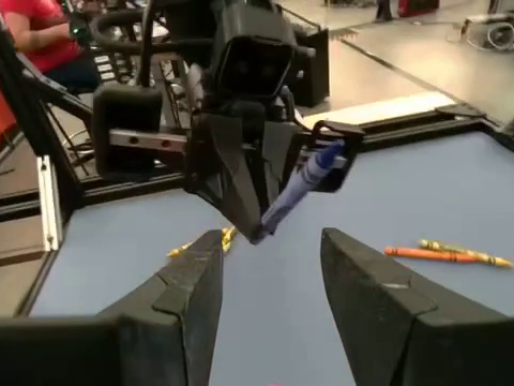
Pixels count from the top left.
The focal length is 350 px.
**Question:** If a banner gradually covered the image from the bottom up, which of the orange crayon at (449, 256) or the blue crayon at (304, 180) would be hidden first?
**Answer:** The orange crayon

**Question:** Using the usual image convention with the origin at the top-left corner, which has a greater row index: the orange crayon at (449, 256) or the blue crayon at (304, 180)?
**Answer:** The orange crayon

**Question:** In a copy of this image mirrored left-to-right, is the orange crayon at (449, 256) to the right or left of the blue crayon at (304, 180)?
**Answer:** Left

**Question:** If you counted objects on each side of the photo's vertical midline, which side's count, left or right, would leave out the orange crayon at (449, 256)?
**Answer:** Left

